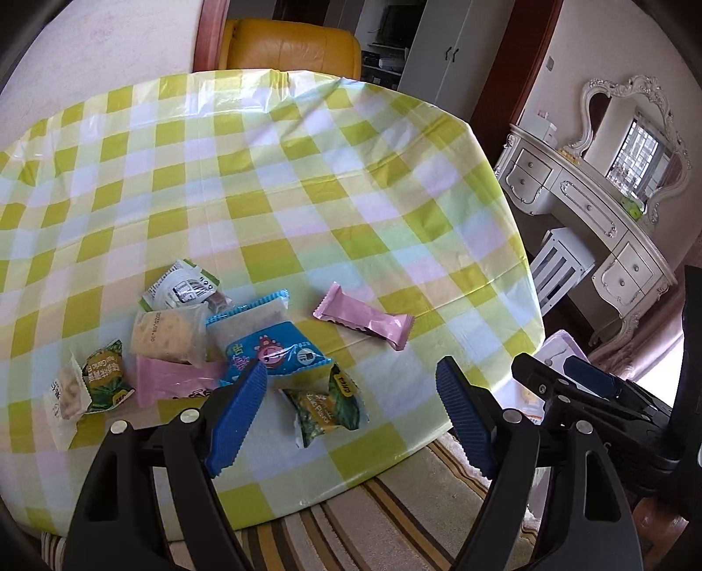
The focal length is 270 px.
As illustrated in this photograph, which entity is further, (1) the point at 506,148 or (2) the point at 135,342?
(1) the point at 506,148

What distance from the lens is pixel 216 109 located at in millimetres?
372

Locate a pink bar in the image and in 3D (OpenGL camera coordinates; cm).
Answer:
[364, 321], at (1.1, -2.4, -22.8)

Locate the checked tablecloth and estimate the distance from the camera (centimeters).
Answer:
(307,185), 36.9 centimeters

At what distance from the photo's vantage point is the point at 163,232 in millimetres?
262

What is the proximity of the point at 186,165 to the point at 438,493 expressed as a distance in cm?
50.7

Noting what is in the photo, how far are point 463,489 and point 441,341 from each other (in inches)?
5.73

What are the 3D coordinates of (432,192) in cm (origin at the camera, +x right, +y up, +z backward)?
(11.7, 14.5, -36.4)

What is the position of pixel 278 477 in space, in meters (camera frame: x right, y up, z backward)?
(-0.050, -0.127, -0.149)

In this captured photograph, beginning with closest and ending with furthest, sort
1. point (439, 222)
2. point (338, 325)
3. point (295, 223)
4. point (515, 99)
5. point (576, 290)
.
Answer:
point (338, 325) → point (295, 223) → point (439, 222) → point (515, 99) → point (576, 290)

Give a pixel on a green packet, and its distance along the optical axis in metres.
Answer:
(325, 406), 0.165 metres

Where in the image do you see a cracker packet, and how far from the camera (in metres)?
(167, 336), 0.161 metres

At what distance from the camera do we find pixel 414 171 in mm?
373

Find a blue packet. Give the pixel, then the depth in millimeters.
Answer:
[272,352], 166 millimeters

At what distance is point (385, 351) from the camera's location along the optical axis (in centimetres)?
23.6

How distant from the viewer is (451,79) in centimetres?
137.7

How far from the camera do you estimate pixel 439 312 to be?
281 millimetres

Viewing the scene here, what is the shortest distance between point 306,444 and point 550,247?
1.22 m

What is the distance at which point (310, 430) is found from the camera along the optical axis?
0.529ft

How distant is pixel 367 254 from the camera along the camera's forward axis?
0.31m

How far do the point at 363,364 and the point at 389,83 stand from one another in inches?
104.77

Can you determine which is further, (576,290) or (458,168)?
(576,290)
